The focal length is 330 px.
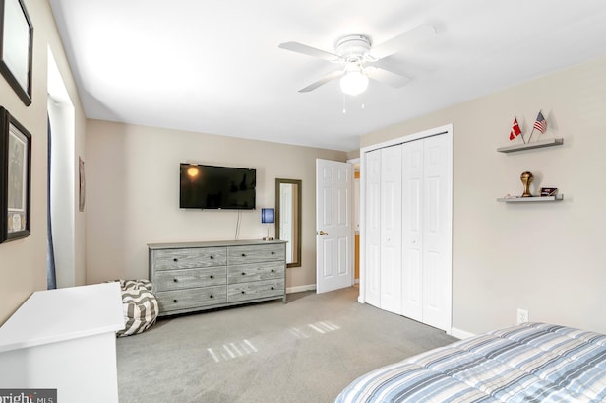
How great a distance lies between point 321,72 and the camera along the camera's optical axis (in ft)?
8.50

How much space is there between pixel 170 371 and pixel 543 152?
3453mm

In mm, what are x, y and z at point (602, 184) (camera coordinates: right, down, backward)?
(2126, -119, -2320)

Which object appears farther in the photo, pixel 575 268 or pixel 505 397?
pixel 575 268

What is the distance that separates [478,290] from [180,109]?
3536 millimetres

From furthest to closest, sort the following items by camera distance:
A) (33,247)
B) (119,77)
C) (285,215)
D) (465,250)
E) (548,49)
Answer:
1. (285,215)
2. (465,250)
3. (119,77)
4. (548,49)
5. (33,247)

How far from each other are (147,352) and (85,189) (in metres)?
1.97

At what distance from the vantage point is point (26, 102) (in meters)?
1.34

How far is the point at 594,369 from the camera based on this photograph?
1335 mm

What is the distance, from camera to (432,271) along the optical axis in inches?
141

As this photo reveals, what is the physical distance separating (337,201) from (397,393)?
4.14 meters

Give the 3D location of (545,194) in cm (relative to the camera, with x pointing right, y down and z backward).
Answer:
(190, -5, -257)

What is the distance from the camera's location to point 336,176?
17.2 feet

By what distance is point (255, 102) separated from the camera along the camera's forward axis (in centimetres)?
331

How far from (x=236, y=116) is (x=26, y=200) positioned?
2.65 metres

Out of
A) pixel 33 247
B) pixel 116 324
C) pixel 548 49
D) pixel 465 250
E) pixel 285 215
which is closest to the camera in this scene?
pixel 116 324

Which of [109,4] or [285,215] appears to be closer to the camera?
[109,4]

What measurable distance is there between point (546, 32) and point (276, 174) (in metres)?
3.69

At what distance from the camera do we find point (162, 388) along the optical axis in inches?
91.5

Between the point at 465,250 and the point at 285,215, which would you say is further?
the point at 285,215

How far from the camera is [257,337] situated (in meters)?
3.28

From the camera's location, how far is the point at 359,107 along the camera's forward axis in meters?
3.46

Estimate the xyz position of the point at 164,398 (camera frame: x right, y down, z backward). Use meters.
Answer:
(-0.93, 1.32, -2.20)
